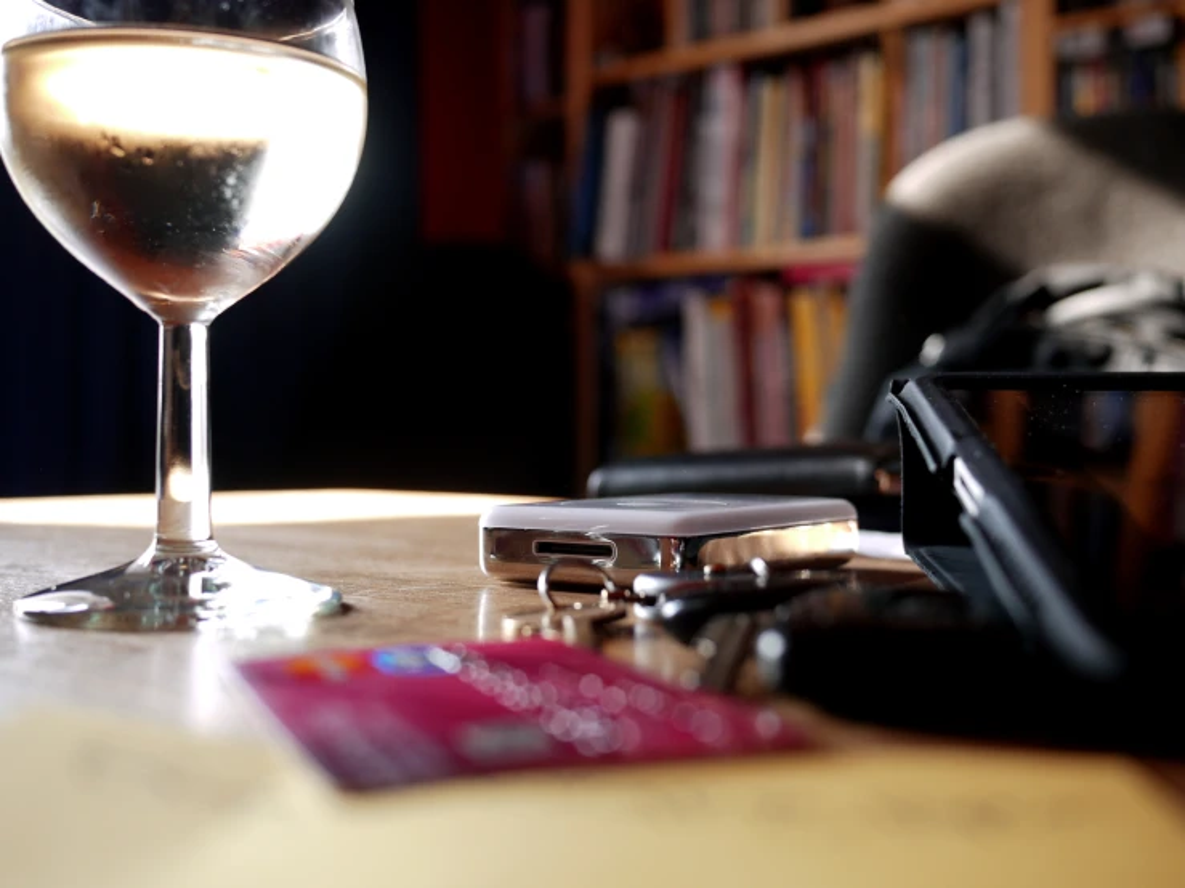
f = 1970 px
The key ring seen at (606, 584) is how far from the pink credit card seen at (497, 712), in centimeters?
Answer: Approx. 12.2 centimetres.
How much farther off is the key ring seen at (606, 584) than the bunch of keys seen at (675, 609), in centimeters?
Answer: Approx. 6.2 centimetres.
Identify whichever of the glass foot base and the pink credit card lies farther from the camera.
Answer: The glass foot base.
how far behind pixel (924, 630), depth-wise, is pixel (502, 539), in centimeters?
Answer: Approx. 14.4 centimetres.
